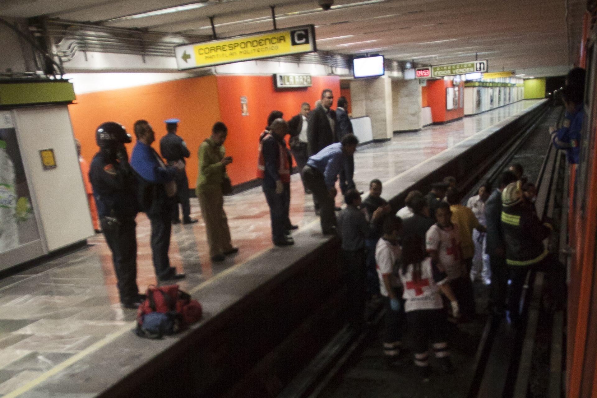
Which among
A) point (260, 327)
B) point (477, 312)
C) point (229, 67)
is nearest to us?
point (260, 327)

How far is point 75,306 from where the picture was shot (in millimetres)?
5176

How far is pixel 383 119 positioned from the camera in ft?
65.4

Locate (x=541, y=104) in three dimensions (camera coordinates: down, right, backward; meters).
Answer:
(-10.85, 27.79, -52.84)

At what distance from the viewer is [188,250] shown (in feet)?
22.5

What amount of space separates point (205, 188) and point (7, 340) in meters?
2.63

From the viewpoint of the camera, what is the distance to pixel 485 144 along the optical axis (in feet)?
61.9

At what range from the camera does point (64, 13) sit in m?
6.53

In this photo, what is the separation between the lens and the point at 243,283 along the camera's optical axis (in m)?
5.18

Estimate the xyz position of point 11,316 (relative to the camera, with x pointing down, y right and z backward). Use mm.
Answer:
(1282, -3148, -5066)

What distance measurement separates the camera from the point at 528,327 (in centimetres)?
593

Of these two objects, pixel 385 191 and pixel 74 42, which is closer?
pixel 74 42

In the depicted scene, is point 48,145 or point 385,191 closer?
point 48,145

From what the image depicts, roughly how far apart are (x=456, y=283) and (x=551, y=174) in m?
12.0

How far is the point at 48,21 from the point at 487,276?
7.50 m

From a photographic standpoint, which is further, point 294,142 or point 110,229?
point 294,142

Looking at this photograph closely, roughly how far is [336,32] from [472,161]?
8.30 meters

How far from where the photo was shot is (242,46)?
23.9 ft

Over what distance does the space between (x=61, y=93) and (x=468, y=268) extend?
6237 millimetres

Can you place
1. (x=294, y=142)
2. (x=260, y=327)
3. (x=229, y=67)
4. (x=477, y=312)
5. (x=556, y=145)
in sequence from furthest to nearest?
(x=229, y=67) > (x=294, y=142) > (x=477, y=312) > (x=260, y=327) > (x=556, y=145)

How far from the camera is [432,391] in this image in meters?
4.70

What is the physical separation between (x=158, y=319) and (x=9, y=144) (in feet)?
13.2

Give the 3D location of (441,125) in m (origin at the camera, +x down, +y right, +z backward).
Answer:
(-4.55, 8.82, -28.62)
